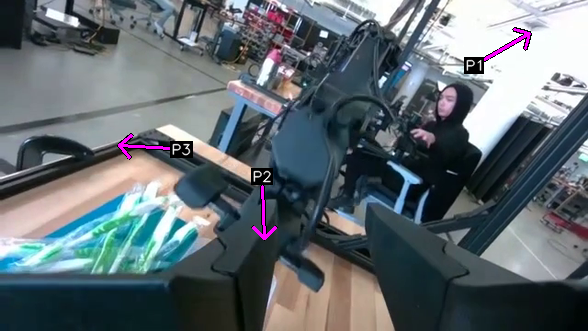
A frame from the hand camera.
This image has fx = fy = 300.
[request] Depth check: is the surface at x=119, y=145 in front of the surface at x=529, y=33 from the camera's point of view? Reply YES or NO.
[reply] YES
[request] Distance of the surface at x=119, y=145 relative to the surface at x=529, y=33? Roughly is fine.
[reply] approximately 5.3 m
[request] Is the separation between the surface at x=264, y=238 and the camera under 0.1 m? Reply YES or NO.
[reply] YES
